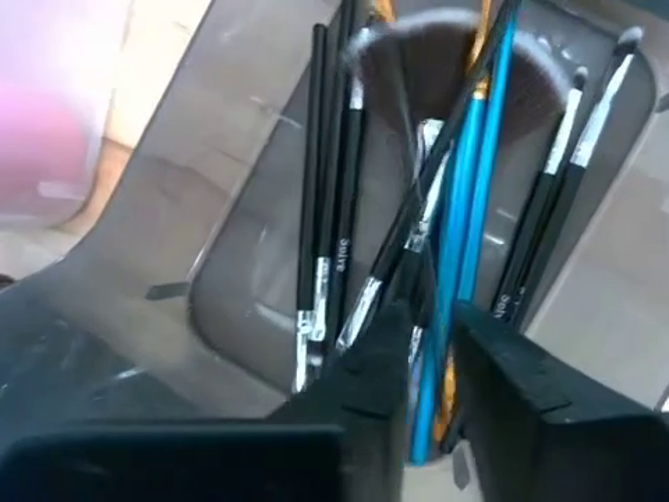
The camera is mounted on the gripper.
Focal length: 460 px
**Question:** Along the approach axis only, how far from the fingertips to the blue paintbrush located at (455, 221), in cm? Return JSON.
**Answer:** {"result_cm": 4.9}

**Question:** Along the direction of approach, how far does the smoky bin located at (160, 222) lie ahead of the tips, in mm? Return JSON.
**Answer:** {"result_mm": 78}

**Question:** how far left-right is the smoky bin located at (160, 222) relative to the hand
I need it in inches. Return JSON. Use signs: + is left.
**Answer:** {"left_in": 4.1}

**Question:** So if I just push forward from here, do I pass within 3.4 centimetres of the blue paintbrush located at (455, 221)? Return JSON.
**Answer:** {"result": true}

